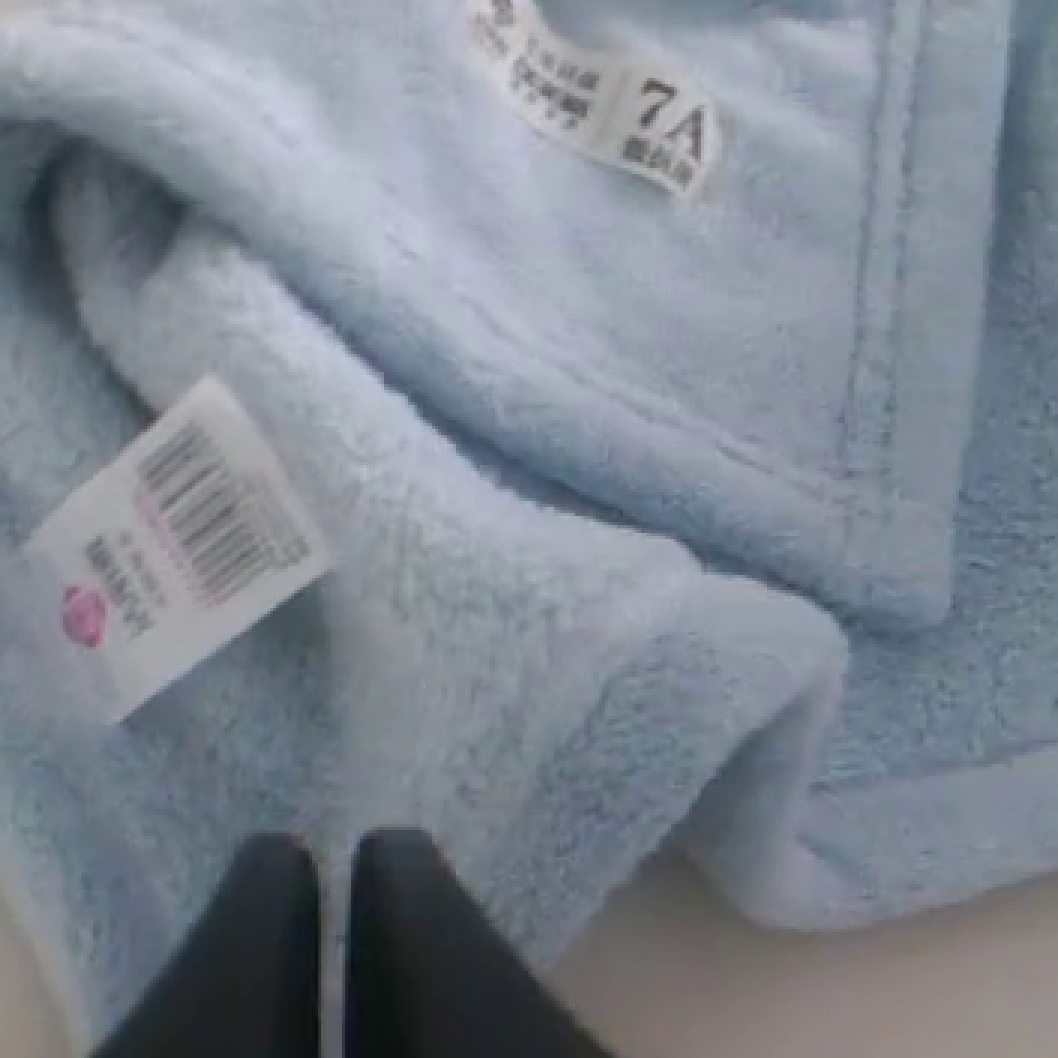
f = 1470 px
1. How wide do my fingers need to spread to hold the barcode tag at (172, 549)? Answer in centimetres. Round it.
Somewhere near 4 centimetres.
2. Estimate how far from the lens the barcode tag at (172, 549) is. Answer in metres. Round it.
0.21 metres.
